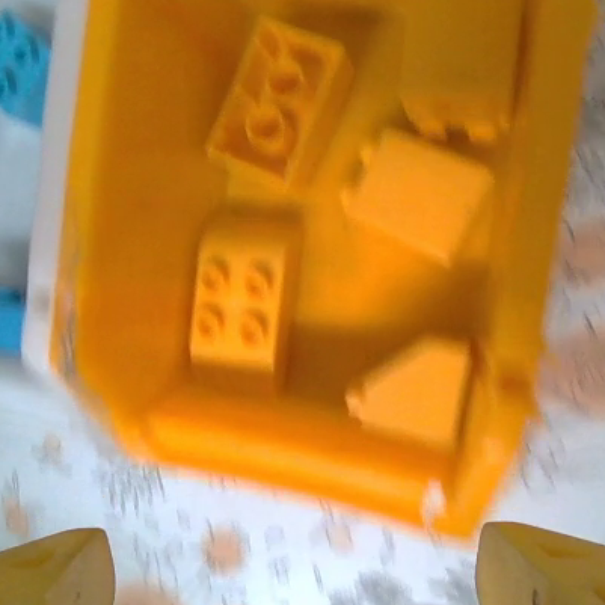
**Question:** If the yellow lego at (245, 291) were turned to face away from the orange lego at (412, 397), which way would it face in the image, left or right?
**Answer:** left

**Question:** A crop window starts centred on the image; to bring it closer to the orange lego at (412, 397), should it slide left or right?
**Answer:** right

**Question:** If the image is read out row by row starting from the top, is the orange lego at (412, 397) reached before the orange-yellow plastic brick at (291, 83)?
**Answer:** no

